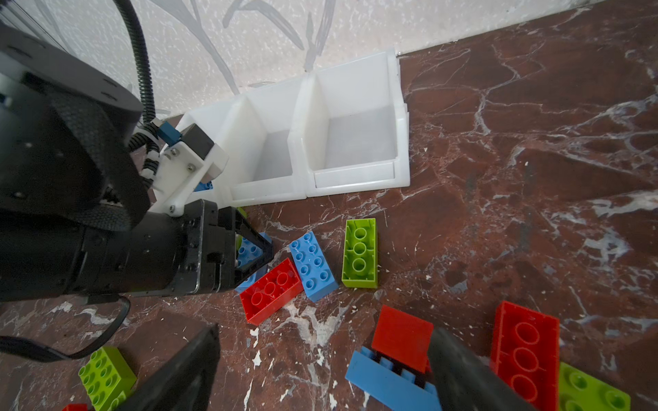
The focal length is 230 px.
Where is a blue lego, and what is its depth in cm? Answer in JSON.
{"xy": [316, 276], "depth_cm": 23.5}
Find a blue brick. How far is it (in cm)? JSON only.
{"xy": [250, 251], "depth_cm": 25.7}
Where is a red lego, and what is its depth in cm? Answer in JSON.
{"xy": [526, 331], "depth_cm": 16.3}
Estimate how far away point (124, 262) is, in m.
0.15
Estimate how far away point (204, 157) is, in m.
0.22
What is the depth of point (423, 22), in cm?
42.9
